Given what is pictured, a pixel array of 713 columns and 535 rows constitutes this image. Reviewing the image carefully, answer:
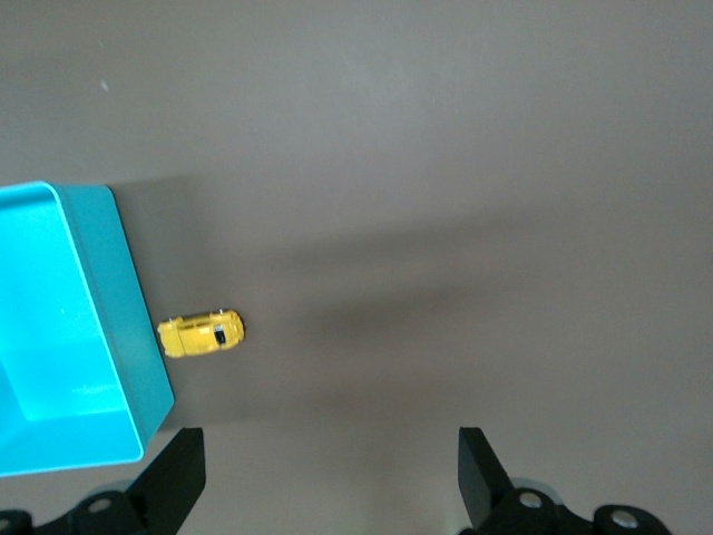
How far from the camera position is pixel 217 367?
0.578m

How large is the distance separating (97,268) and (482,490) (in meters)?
0.471

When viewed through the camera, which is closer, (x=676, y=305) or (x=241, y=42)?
(x=241, y=42)

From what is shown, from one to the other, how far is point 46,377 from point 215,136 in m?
0.411

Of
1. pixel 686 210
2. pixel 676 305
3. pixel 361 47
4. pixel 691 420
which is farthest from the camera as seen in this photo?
pixel 691 420

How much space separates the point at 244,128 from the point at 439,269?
28.1 centimetres

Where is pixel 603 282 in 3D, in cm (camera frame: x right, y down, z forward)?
(29.6, 1.2, 52.2)

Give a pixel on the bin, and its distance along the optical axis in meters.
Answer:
[117, 301], 0.491 meters

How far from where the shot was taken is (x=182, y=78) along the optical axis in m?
0.477

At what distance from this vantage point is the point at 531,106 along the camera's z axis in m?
0.470

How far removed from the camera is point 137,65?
18.71 inches

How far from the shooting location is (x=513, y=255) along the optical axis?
518 millimetres

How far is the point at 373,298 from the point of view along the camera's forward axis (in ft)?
1.771

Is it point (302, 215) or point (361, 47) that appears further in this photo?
point (302, 215)

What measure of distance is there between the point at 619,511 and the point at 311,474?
0.587m

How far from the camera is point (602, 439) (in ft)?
1.913

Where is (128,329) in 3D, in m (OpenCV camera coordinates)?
(-0.273, 0.067, 0.507)

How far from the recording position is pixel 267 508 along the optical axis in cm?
64.0
